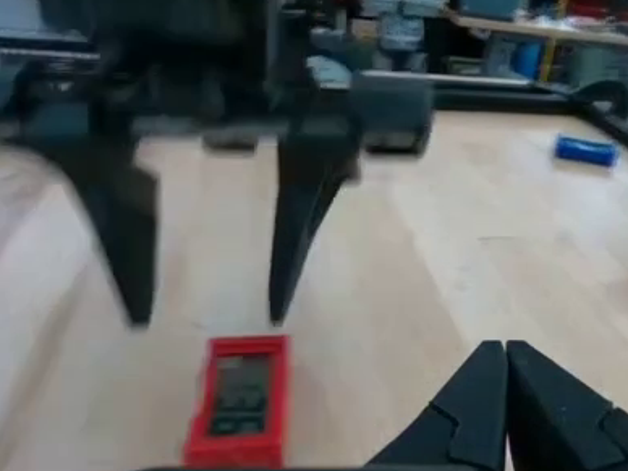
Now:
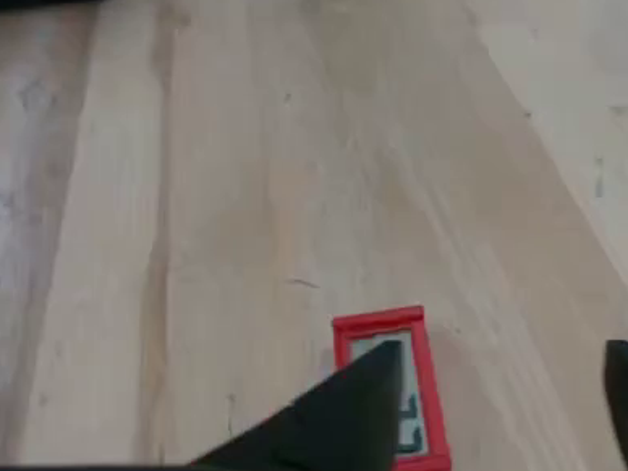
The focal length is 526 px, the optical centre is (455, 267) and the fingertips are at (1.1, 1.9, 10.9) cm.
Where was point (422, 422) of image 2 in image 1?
[266, 414]
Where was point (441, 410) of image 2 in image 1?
[284, 408]
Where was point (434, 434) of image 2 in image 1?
[273, 423]
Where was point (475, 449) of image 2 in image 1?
[311, 441]
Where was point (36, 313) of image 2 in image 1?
out of view
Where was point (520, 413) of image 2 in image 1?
[355, 419]
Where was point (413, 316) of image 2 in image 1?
[277, 339]
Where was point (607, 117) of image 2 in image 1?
[476, 243]
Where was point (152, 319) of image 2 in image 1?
[48, 338]
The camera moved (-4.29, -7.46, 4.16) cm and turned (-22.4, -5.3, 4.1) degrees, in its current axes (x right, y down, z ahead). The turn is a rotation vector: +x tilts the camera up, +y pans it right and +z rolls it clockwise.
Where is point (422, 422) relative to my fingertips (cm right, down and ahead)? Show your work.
In image 1: (266, 414)
Lens distortion: small
Corrected for the turn = (266, 414) rotated by (22.4, 5.3, -4.1) degrees = (328, 214)
Disparity in y = 214 - 422 = -208 px
Pixels from centre = 214 - 267 = -53 px
Depth = (focal length × move down - pixels from centre × move ahead) / disparity = (526 × (-7.46) - (-53) × 4.16) / (-208) = (-3923.96 - (-220.48)) / (-208) = -3703.48 / (-208) = 17.8 cm
Right of the camera = (x - centre x) × depth / focal length = (422 - 455) × 17.8 / 526 = -1.1 cm
Down from the camera = (y - centre y) × depth / focal length = (422 - 267) × 17.8 / 526 = 5.2 cm
Offset = (right, down, depth) - fingertips = (-1.1, 5.2, 17.8) - (1.1, 1.9, 10.9) = (-2.2, 3.3, 6.9) cm
Is that point where the fingertips would close? no
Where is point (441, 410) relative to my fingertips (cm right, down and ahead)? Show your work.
In image 1: (284, 408)
Lens distortion: small
Corrected for the turn = (284, 408) rotated by (22.4, 5.3, -4.1) degrees = (344, 207)
Disparity in y = 207 - 410 = -203 px
Pixels from centre = 207 - 267 = -60 px
Depth = (focal length × move down - pixels from centre × move ahead) / disparity = (526 × (-7.46) - (-60) × 4.16) / (-203) = (-3923.96 - (-249.6)) / (-203) = -3674.36 / (-203) = 18.1 cm
Right of the camera = (x - centre x) × depth / focal length = (441 - 455) × 18.1 / 526 = -0.5 cm
Down from the camera = (y - centre y) × depth / focal length = (410 - 267) × 18.1 / 526 = 4.9 cm
Offset = (right, down, depth) - fingertips = (-0.5, 4.9, 18.1) - (1.1, 1.9, 10.9) = (-1.6, 3.0, 7.2) cm
Is that point where the fingertips would close? no
